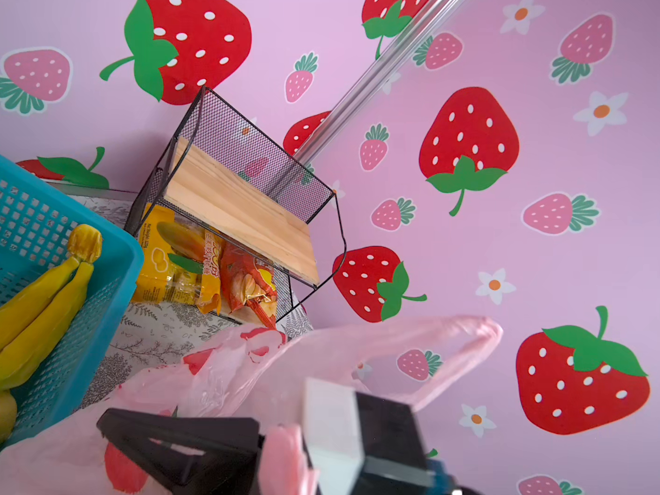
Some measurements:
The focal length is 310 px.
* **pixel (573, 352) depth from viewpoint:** 594 mm
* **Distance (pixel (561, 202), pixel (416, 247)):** 246 mm
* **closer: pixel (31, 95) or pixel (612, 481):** pixel (31, 95)
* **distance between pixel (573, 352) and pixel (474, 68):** 514 mm
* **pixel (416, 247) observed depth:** 711 mm
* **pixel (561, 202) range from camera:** 601 mm
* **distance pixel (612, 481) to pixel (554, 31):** 713 mm
